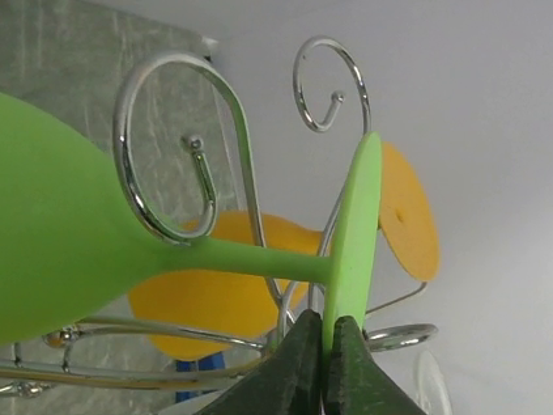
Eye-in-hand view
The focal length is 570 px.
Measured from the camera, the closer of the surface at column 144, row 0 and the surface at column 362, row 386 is the surface at column 362, row 386.
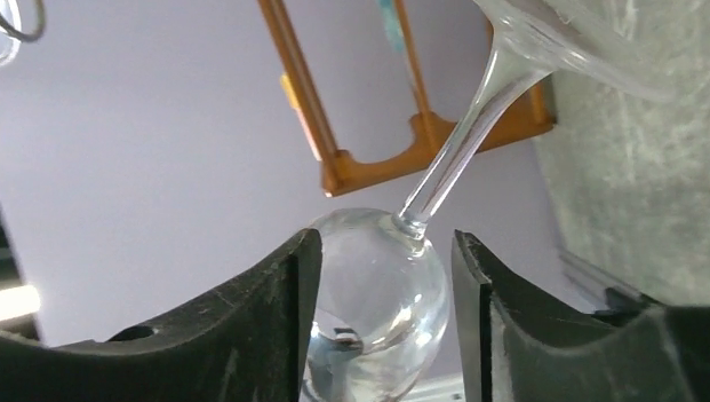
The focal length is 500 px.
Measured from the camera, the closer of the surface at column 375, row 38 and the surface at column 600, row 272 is the surface at column 600, row 272.
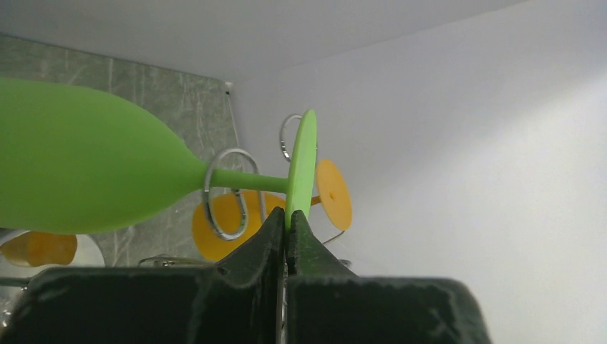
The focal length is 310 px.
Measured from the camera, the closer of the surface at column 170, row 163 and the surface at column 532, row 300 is the surface at column 170, row 163.
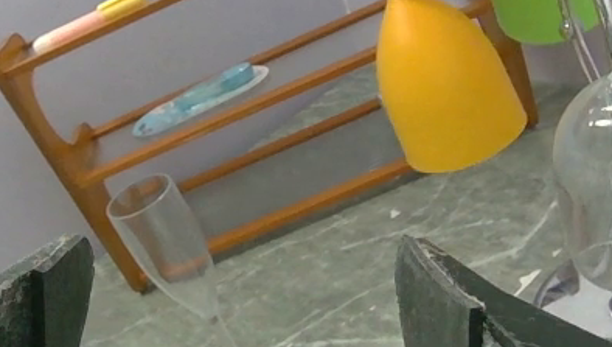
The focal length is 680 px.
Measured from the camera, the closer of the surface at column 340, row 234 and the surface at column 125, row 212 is the surface at column 125, row 212.
